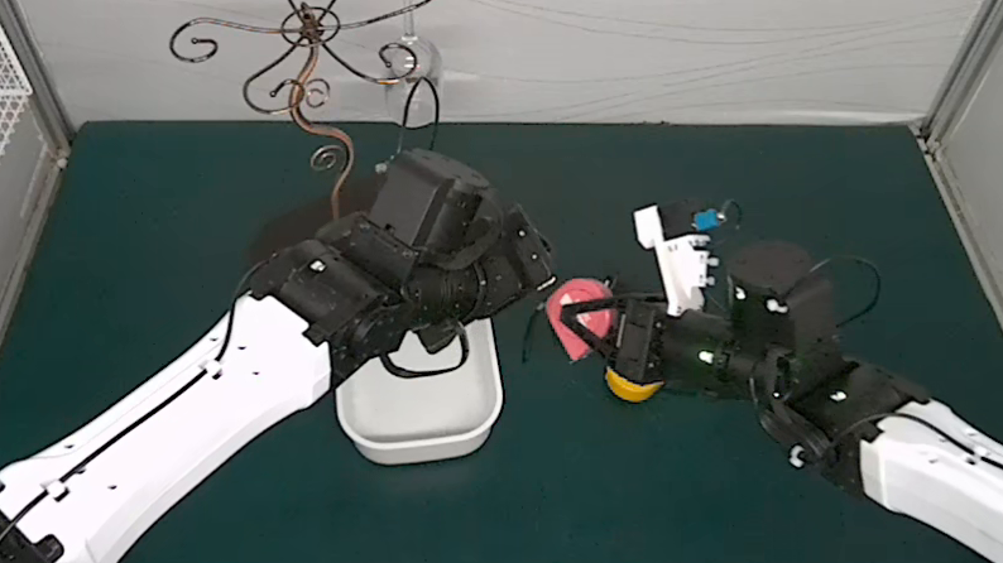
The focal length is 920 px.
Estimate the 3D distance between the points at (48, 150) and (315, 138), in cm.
46.6
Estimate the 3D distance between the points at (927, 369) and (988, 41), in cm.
58.9
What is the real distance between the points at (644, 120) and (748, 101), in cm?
13.8
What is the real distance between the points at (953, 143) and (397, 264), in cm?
98.7
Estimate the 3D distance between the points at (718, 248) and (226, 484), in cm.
42.5
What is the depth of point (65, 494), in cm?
44.2
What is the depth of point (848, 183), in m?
1.203
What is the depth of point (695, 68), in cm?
120.8
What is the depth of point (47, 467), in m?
0.450
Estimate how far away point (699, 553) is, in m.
0.878
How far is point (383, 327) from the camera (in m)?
0.560
